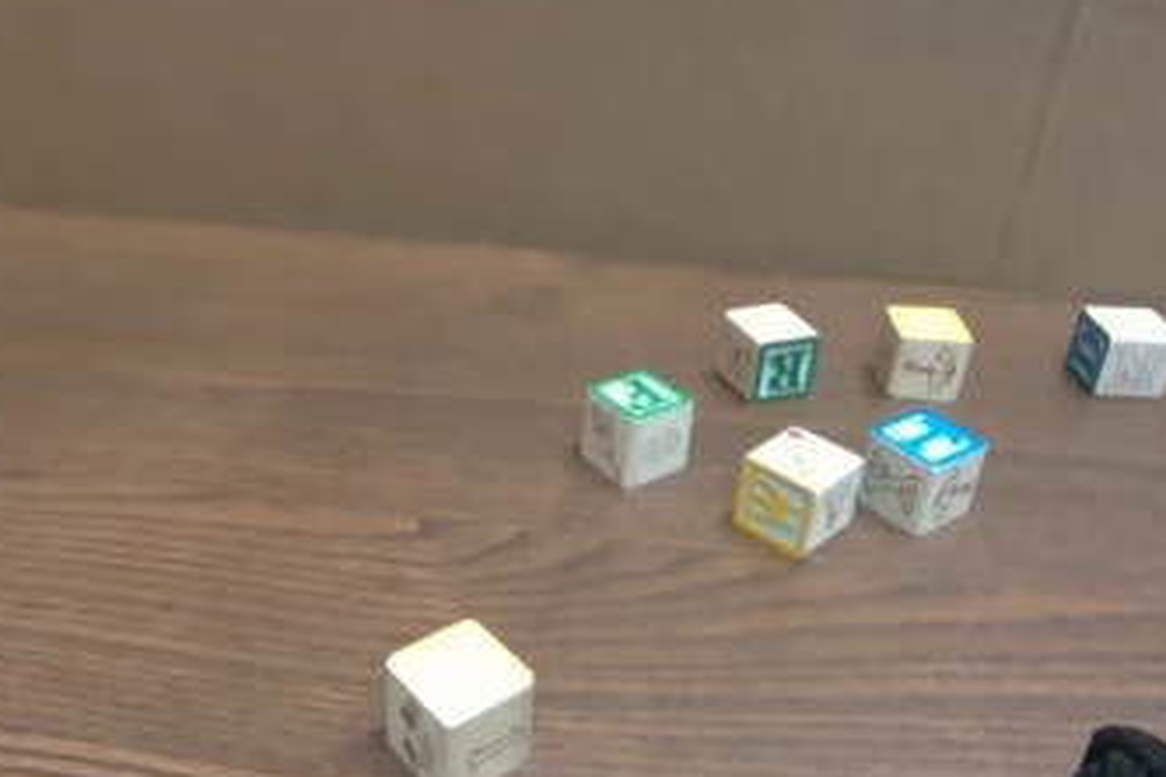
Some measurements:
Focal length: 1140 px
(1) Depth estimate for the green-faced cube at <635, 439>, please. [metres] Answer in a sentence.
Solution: It's about 0.416m away.
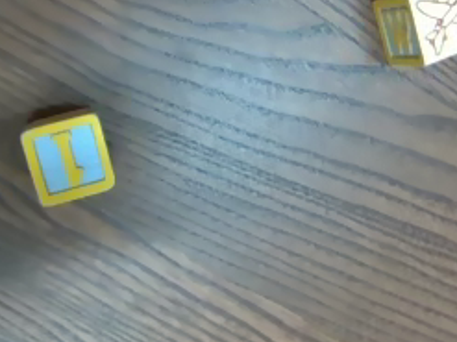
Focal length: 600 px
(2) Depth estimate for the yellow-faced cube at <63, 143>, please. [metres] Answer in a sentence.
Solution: It's about 0.224m away.
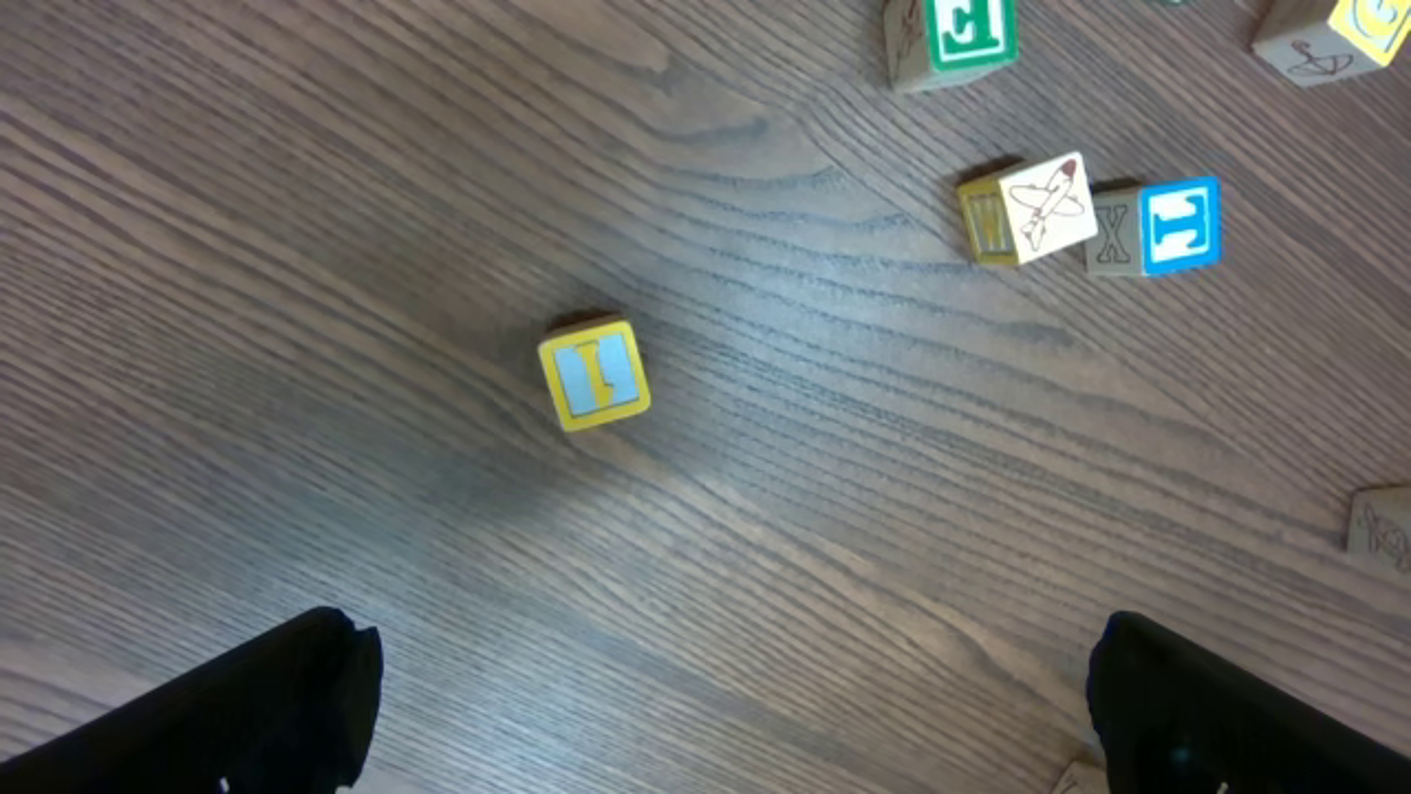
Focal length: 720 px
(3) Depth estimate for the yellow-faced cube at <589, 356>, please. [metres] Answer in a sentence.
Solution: It's about 0.224m away.
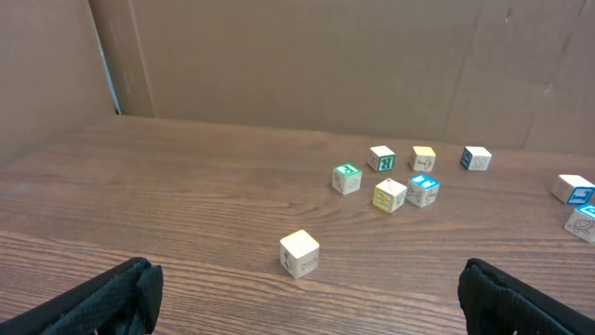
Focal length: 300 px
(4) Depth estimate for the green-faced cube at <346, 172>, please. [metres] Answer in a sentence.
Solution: It's about 0.421m away.
